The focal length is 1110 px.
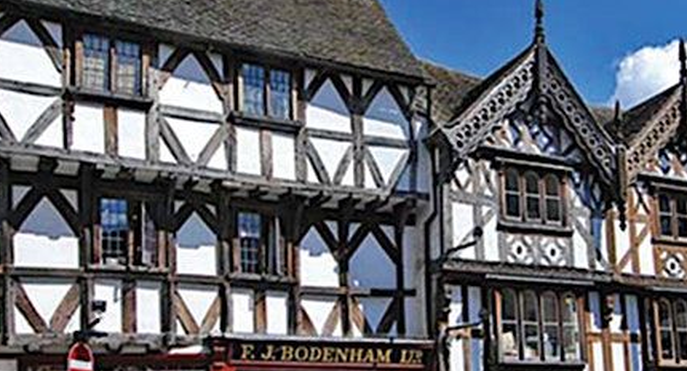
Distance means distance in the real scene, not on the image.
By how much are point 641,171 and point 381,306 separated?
724 centimetres

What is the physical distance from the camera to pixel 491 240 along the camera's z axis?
22.6m

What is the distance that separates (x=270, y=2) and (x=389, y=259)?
18.7 feet

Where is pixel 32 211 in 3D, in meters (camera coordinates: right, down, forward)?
(-5.02, 0.43, 18.88)

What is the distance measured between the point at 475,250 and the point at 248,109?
17.4ft

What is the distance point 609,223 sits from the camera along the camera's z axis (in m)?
24.1

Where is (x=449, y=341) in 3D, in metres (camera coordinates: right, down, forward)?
(2.08, 3.06, 21.71)

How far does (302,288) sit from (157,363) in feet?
9.90

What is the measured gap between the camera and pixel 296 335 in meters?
20.7

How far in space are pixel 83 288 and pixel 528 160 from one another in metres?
9.47

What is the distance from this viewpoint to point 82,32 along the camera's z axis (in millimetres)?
19592

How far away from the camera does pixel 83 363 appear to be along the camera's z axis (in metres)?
16.5

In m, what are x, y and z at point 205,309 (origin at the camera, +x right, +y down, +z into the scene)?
(-2.40, 2.18, 19.96)

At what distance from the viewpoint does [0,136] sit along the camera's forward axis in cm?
1850

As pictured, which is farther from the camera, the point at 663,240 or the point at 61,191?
the point at 663,240

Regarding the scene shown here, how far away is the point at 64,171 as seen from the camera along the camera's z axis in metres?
19.1

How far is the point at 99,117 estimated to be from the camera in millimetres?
19379

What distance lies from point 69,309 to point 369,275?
19.2 ft

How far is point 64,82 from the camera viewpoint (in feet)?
63.0

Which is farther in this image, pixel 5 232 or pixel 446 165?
pixel 446 165

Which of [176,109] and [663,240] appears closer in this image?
[176,109]
